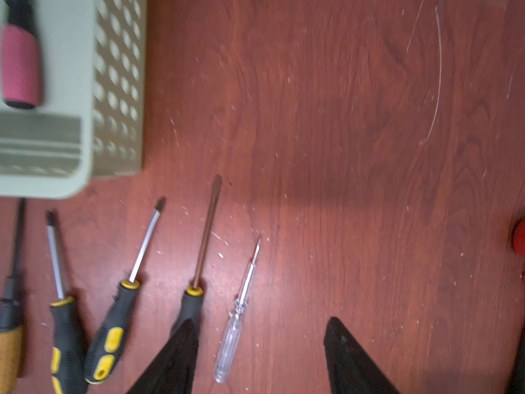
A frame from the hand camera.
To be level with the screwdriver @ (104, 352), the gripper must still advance 5.9cm.
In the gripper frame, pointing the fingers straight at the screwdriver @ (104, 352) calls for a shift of 13.9cm left and 10.7cm down.
